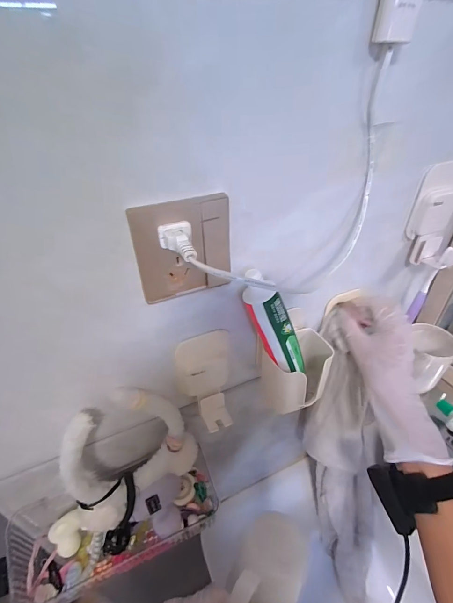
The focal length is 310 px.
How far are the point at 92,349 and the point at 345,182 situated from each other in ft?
1.015

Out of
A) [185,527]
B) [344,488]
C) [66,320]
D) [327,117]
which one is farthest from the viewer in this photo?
[344,488]

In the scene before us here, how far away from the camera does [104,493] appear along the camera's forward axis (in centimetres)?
36.2

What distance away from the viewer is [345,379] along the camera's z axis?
1.492 feet

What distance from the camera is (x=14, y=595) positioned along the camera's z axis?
347 millimetres

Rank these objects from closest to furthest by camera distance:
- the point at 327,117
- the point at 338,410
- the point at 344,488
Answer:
the point at 327,117, the point at 338,410, the point at 344,488

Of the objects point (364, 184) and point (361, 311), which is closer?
point (364, 184)

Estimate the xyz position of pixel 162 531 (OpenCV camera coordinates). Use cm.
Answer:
(-8.0, 28.9, 39.3)

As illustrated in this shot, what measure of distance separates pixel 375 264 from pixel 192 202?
286 mm

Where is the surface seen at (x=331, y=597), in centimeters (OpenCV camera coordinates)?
(19.6, 55.2, 58.5)

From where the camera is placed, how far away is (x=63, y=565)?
0.396 m

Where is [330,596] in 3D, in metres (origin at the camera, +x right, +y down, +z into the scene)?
(0.194, 0.550, 0.584)

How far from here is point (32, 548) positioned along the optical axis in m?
0.379

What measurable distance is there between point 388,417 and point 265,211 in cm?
26.7

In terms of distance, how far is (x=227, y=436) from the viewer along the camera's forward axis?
498 millimetres

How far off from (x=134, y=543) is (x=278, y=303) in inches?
13.95

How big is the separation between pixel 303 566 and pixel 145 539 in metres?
0.361

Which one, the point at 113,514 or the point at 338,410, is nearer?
the point at 113,514

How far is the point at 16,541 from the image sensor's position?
1.216 ft

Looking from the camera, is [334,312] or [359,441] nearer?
[334,312]

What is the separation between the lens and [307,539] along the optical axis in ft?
1.986

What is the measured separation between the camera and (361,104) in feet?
0.911

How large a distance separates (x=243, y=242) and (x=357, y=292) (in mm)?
202
